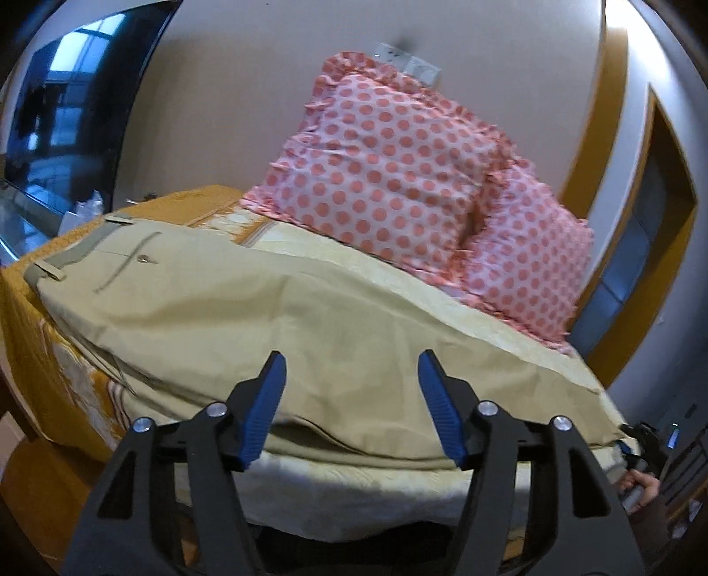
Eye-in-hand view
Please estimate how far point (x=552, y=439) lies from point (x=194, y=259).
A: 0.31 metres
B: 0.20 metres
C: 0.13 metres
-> A: 0.31 metres
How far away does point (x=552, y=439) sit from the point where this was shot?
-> 0.05 metres
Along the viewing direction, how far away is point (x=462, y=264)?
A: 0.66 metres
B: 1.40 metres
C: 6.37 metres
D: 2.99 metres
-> A: 0.66 metres
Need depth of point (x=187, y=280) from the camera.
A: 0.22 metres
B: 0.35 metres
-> A: 0.22 metres
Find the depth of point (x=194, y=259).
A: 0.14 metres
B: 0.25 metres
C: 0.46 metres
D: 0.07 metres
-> B: 0.25 metres
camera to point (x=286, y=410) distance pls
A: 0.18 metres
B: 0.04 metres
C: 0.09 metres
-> A: 0.18 metres
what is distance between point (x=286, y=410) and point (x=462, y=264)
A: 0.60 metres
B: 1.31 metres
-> A: 0.60 metres
